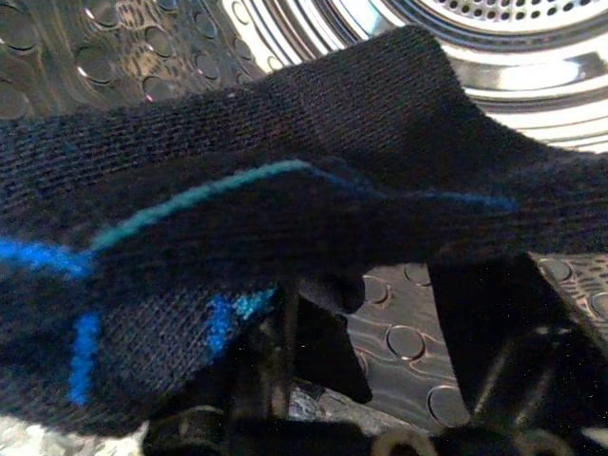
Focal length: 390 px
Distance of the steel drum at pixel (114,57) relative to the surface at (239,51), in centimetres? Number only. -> 15.5
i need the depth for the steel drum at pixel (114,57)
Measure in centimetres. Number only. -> 26.3
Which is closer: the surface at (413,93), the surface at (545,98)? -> surface at (413,93)
